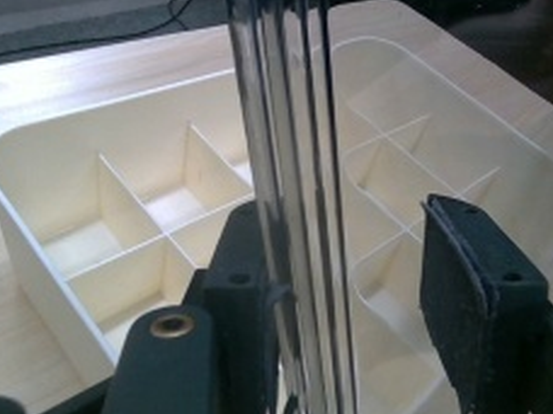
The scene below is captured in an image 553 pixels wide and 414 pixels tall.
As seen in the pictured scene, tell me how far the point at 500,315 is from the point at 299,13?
48 mm

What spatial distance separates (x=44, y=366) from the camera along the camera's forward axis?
24.6cm

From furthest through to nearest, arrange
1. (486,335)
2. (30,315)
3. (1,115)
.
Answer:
(1,115)
(30,315)
(486,335)

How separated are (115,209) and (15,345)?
80 mm

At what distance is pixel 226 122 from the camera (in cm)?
32.7

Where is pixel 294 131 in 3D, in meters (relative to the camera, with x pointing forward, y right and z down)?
(0.070, 0.003, -0.010)

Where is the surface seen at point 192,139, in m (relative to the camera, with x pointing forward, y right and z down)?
(0.307, -0.048, -0.039)

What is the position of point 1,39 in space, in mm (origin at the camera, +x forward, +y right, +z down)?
(1480, -755, -461)

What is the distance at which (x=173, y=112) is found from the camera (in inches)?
11.56

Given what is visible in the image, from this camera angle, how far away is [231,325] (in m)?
0.075

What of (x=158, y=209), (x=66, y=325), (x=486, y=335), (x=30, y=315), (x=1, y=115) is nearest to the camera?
(x=486, y=335)

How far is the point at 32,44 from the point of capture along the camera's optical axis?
150.7 cm

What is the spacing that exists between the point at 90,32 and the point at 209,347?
5.720ft

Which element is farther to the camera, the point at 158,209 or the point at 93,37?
the point at 93,37

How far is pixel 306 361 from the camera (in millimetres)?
84

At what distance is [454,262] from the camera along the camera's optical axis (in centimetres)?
8.4

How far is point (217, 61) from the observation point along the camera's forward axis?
45.6 cm

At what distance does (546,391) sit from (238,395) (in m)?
0.043

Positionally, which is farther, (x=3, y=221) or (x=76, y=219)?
(x=76, y=219)

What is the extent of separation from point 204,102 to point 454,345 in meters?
0.247

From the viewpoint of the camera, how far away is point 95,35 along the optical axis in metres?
1.625

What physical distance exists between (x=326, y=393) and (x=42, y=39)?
5.489ft

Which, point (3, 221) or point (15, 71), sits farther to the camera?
point (15, 71)
